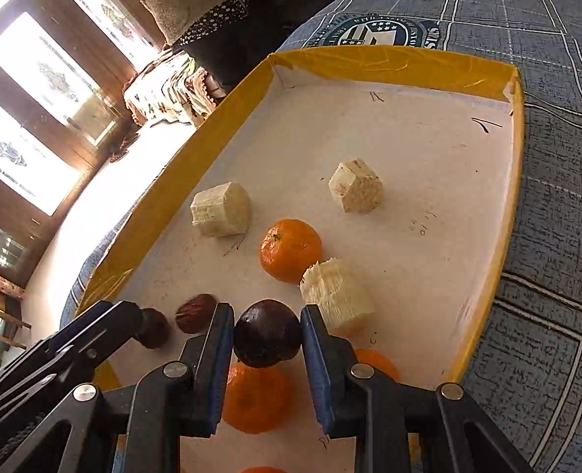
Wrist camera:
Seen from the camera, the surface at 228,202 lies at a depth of 18.9 centimetres.
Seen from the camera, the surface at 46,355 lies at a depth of 13.3 centimetres.
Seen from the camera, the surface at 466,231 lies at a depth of 14.8 centimetres.
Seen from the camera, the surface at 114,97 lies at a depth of 238.0 centimetres.
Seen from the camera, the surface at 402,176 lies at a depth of 18.2 centimetres.
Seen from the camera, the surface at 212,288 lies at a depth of 19.6 centimetres.
